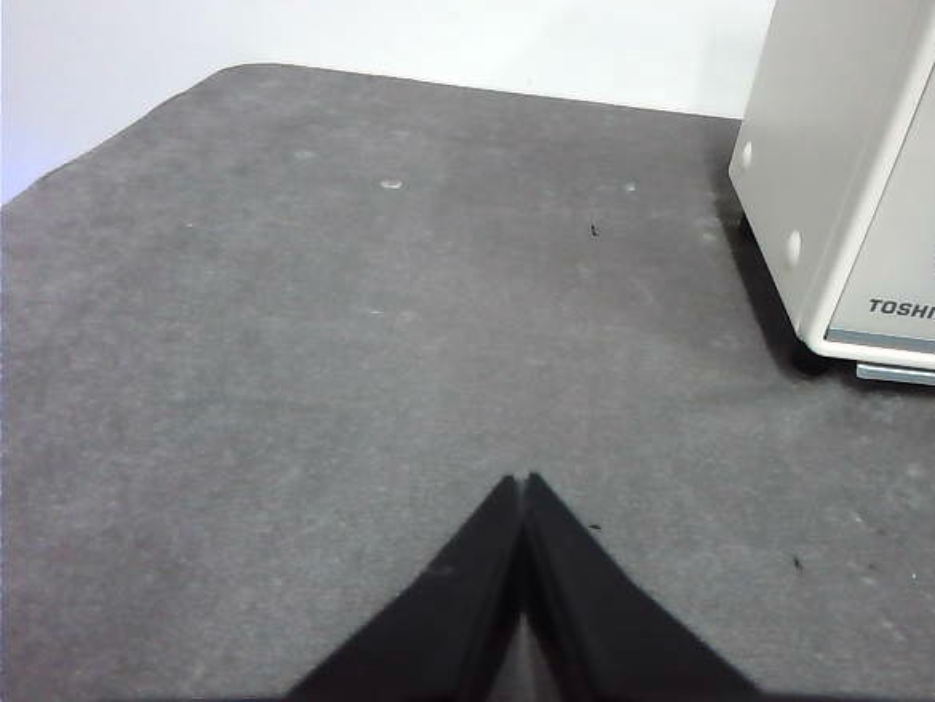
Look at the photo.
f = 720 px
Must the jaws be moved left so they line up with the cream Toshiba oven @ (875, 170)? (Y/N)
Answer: N.
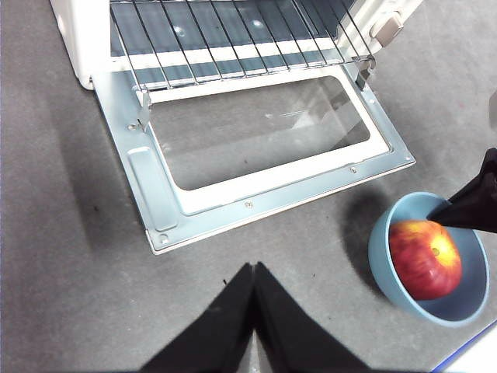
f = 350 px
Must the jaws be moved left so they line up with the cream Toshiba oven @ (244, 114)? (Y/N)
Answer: Y.
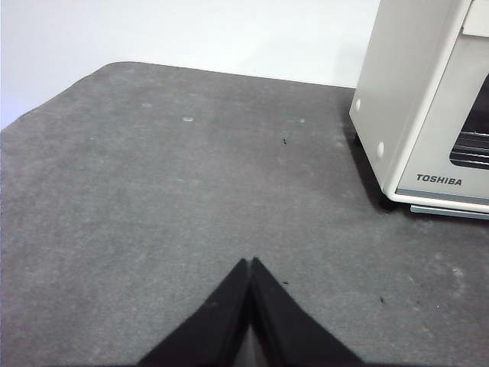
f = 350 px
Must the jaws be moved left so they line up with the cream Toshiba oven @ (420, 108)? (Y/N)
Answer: N.
